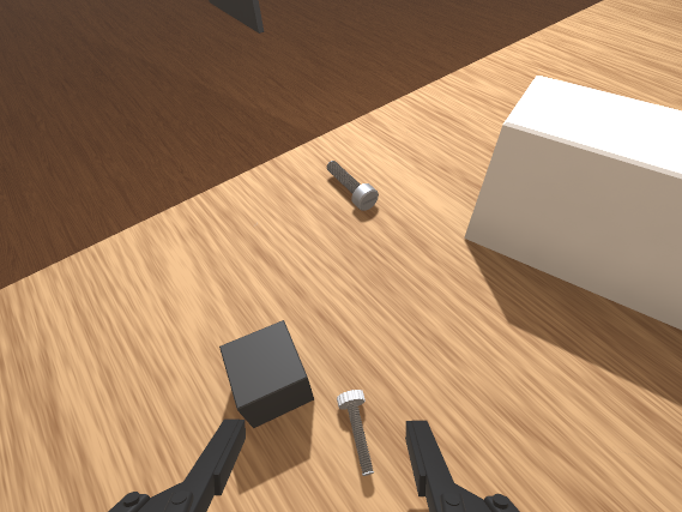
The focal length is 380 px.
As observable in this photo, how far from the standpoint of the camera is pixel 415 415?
19.5 cm

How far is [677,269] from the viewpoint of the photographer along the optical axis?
0.195m

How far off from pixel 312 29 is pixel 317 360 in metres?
2.552

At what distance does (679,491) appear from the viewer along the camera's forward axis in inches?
6.67

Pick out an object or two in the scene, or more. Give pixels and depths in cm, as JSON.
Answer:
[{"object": "cube", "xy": [266, 374], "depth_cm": 17.7}, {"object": "bolt", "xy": [357, 427], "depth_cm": 18.4}, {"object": "block", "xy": [616, 202], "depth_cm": 19.0}]

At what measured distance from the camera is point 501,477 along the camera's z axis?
0.176 m

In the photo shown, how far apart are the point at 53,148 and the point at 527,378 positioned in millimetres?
2037

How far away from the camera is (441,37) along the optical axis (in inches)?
86.44

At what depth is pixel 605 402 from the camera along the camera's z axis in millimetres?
195

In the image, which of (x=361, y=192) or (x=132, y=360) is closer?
(x=132, y=360)

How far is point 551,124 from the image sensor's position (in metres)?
0.193

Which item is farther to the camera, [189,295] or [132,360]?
[189,295]

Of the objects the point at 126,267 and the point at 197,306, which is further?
the point at 126,267

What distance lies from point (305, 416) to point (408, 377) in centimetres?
6.0

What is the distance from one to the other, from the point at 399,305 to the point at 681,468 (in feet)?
0.518

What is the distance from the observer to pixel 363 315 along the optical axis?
234 millimetres

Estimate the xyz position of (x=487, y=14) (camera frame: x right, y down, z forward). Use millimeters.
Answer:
(921, -1510, 2376)

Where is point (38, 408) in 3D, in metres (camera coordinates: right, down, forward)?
(-0.164, 0.083, 0.206)
